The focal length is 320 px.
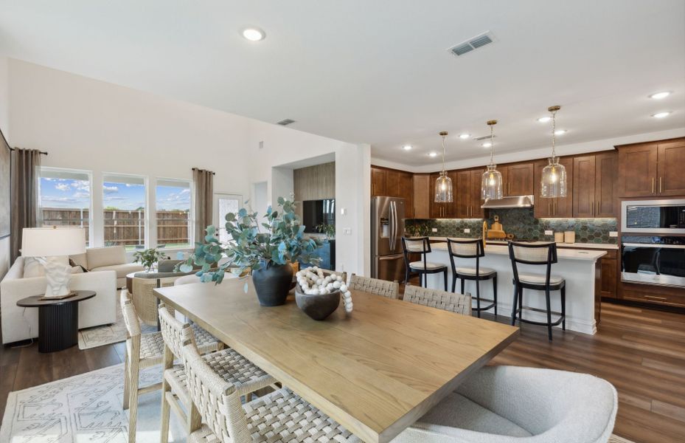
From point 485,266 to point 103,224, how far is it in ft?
23.8

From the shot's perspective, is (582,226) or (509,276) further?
(582,226)

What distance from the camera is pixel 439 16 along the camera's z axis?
1.90m

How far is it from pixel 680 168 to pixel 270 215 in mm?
5592

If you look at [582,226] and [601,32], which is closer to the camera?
[601,32]

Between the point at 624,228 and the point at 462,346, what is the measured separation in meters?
4.95

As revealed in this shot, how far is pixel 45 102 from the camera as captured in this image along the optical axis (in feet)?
19.4

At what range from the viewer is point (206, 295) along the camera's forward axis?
2055 mm

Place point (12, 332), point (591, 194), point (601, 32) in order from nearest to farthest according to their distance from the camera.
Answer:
1. point (601, 32)
2. point (12, 332)
3. point (591, 194)

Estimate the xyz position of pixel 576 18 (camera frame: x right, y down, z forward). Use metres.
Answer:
(1.41, -1.22, 1.90)

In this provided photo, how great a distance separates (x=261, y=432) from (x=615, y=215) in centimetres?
590

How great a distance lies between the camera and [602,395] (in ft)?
2.94

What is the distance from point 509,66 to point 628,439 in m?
2.64

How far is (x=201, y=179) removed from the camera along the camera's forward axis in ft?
25.2

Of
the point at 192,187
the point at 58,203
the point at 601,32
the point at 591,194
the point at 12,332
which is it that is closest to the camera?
the point at 601,32

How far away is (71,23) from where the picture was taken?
1.99 m

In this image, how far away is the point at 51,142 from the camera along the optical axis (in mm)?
5941

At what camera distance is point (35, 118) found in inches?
228

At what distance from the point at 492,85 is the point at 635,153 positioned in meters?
3.33

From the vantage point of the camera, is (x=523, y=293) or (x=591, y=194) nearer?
(x=523, y=293)

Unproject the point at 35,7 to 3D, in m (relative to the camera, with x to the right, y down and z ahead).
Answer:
(-1.77, -1.24, 1.82)

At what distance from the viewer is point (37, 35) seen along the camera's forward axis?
2.11 m

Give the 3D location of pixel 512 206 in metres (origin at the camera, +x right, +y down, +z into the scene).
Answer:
(3.10, -0.28, 5.77)
